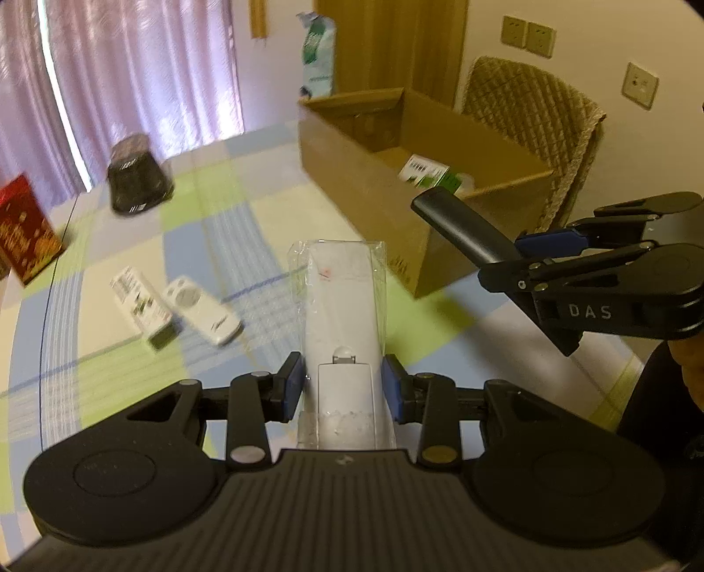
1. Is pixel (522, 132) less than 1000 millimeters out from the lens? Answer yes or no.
Yes.
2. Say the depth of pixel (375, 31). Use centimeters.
It's about 64.0 centimeters away.
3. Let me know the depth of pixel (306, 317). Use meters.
Its depth is about 0.164 meters.
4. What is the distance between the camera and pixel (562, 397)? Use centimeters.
Maybe 27.2 centimeters.
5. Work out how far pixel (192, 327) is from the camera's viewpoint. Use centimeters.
I'd say 33.3 centimeters.
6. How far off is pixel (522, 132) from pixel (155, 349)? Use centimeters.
They're about 90.8 centimeters apart.
